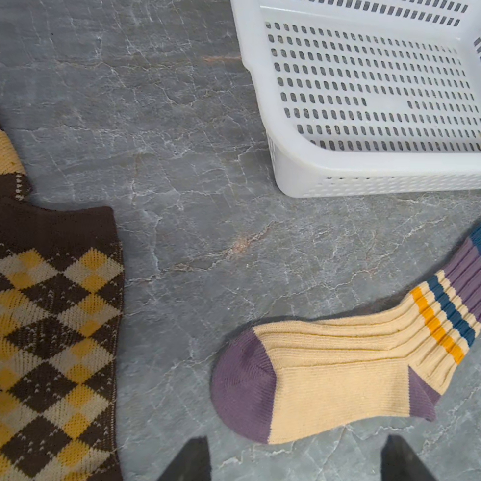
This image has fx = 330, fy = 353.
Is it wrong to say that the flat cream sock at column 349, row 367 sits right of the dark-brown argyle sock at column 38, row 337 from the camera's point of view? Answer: no
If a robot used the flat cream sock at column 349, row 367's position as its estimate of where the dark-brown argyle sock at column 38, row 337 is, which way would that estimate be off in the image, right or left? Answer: right
